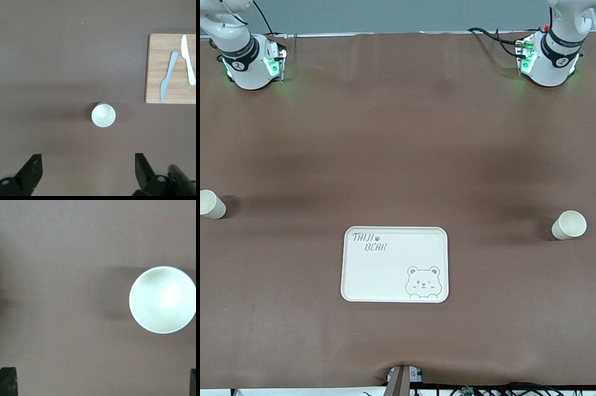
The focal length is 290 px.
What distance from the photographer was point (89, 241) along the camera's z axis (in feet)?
1.326

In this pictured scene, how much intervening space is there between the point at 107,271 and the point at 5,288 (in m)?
0.148

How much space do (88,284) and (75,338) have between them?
3.19 inches

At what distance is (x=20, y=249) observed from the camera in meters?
0.417

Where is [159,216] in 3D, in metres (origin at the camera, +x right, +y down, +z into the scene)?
(0.084, -0.111, 0.387)

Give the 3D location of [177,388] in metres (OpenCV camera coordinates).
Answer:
(0.116, 0.132, 0.430)

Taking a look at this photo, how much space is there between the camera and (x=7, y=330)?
442mm

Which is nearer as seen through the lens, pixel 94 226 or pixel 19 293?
pixel 94 226

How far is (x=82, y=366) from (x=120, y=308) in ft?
0.335

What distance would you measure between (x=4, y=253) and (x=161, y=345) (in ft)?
0.846

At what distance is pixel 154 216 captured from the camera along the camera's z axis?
1.271 feet

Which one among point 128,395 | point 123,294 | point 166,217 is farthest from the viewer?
point 128,395

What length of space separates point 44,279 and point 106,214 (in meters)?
0.126

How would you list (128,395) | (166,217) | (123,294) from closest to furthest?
(166,217) → (123,294) → (128,395)

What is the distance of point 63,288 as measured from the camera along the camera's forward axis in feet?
1.382

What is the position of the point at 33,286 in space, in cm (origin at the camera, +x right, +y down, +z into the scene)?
(-9.1, -1.7, 42.5)

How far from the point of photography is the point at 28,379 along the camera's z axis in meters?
0.453

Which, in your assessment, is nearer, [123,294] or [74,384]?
[123,294]

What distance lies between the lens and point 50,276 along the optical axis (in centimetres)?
42.0

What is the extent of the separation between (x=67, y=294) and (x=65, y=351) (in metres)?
0.084

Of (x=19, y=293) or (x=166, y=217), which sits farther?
(x=19, y=293)

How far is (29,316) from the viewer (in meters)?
0.434

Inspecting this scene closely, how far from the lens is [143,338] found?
16.62 inches
